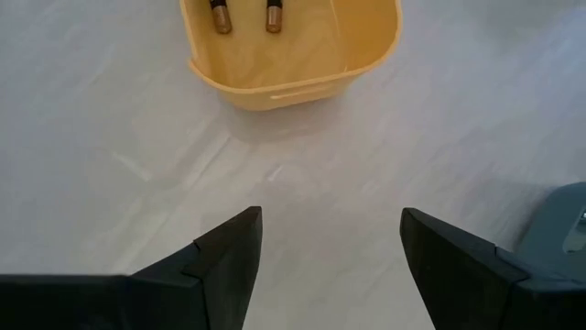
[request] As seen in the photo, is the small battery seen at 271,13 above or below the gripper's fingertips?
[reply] above
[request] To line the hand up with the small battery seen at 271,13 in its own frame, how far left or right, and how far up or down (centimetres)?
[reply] left by 2.6 centimeters; up by 8.4 centimeters
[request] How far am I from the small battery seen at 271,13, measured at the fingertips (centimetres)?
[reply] 14.3 centimeters
